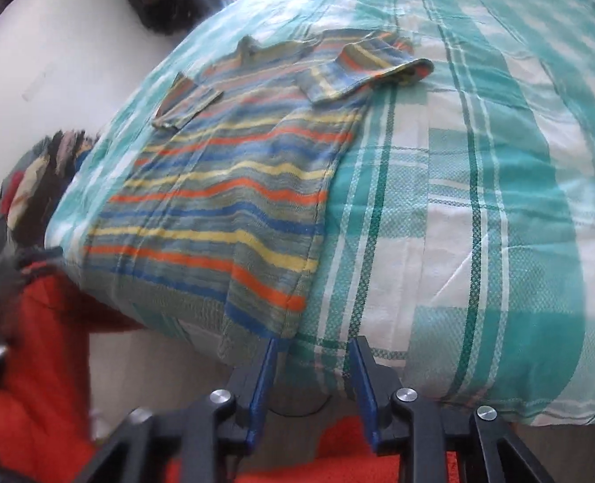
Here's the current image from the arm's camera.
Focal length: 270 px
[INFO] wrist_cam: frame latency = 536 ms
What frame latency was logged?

The logged frame latency was 536 ms.

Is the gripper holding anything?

No, the gripper's jaws are open and not holding anything.

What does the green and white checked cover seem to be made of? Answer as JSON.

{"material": "fabric"}

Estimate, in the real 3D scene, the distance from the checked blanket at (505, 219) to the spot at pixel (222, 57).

62.5 cm

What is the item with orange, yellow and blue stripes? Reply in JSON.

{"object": "striped shirt"}

